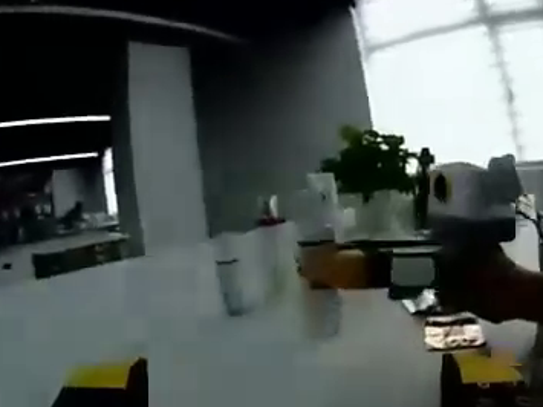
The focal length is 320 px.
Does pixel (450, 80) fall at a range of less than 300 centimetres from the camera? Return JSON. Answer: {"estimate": true}
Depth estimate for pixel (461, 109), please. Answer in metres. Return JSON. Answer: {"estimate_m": 1.784}
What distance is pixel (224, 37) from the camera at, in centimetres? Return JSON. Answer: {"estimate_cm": 233.9}
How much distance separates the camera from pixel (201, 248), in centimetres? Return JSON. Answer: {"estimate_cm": 67.3}
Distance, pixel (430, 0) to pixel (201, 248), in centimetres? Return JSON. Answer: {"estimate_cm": 216.4}
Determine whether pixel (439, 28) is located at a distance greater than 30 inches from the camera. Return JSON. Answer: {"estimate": true}
